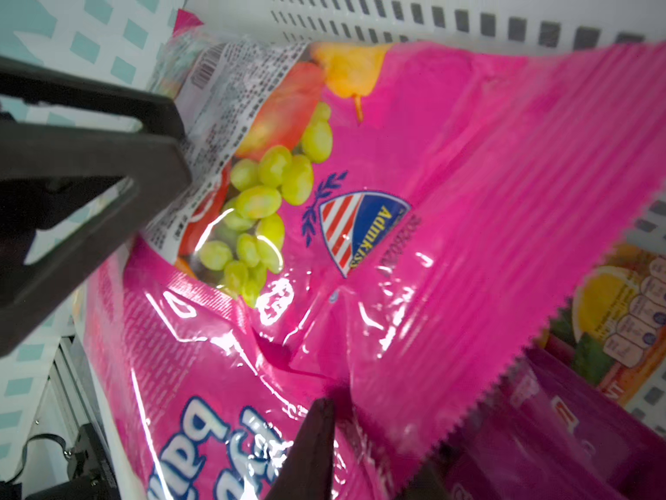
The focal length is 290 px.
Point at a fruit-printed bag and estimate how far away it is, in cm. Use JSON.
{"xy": [348, 268], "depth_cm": 8.8}
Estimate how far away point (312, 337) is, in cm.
9.6
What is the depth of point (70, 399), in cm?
46.2
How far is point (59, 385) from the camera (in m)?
0.495
